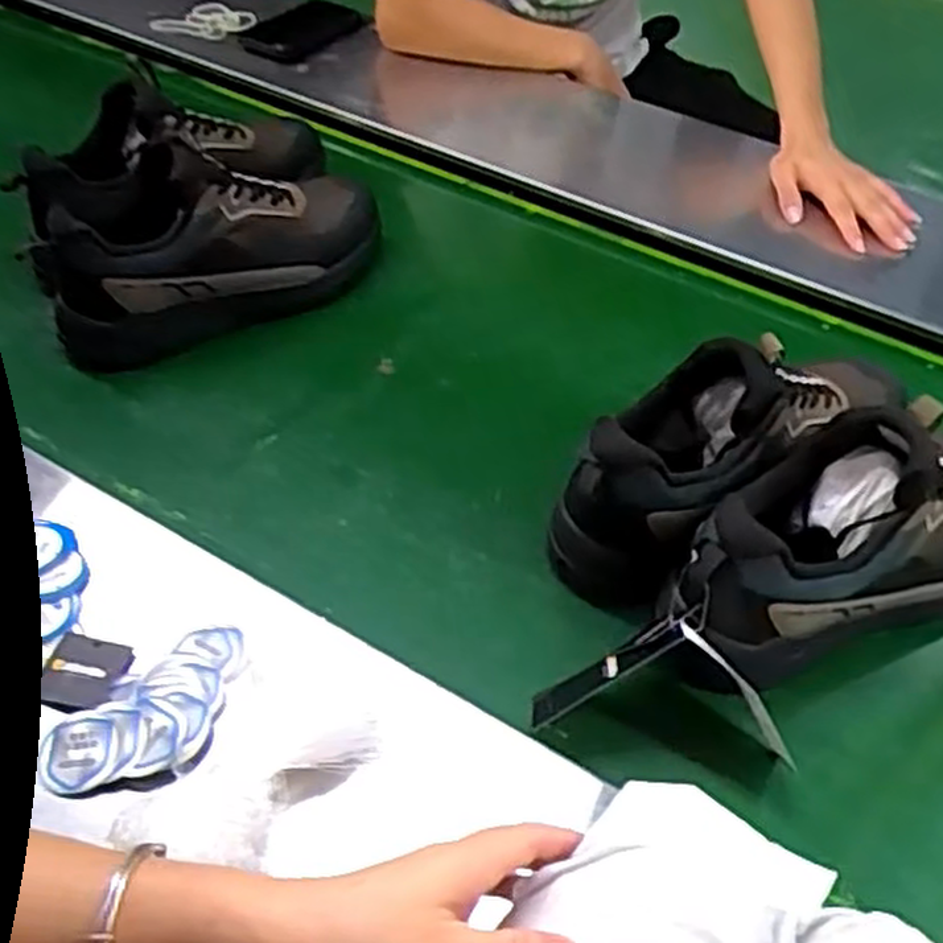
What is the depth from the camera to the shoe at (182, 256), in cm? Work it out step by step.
Opposite edges: (46, 256), (377, 256)
True size parallel to the image plane ≈ 29.3 cm
Apparent size = 377 - 46 = 331 px
Focal length ≈ 980 px
Distance from the camera = focal length · true size / apparent size = 980 · 29.3 / 331 = 86.7 cm
